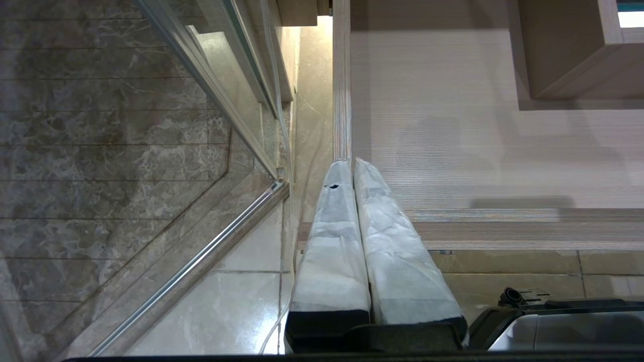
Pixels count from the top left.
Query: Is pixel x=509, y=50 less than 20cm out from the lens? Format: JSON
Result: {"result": false}
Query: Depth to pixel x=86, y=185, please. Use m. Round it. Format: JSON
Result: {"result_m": 0.60}
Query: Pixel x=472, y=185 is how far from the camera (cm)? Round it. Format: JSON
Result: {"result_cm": 36}
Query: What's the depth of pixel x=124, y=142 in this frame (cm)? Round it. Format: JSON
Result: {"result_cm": 62}
